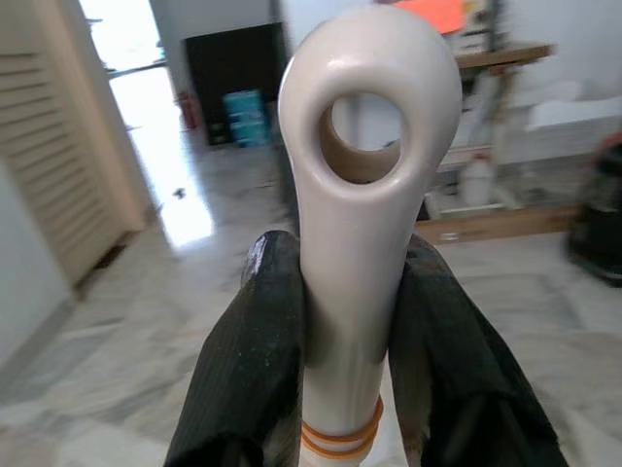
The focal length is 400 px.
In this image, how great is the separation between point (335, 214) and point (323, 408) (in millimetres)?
54

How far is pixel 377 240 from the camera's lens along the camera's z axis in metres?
0.067

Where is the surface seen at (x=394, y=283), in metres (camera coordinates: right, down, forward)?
(0.016, 0.010, 0.077)

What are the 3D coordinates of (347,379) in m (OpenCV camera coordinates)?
(0.008, 0.033, 0.089)

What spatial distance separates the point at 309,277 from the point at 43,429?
4.083ft

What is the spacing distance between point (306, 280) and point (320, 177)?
0.022 meters

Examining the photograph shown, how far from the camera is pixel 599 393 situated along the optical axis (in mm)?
904

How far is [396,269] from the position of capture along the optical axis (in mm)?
75

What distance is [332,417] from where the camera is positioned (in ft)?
0.316

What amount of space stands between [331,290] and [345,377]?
2.6 centimetres

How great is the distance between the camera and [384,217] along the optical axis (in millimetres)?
65

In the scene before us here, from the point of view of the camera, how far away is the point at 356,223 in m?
0.065

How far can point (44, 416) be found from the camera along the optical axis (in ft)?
3.392

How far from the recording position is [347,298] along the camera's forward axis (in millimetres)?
74

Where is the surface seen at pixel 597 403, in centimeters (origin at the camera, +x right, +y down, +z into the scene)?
(63.7, 38.3, 89.0)

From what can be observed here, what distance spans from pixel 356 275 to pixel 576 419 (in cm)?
106.3

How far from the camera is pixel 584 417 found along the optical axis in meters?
0.872

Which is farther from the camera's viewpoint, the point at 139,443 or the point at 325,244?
the point at 139,443

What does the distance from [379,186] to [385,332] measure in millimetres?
36
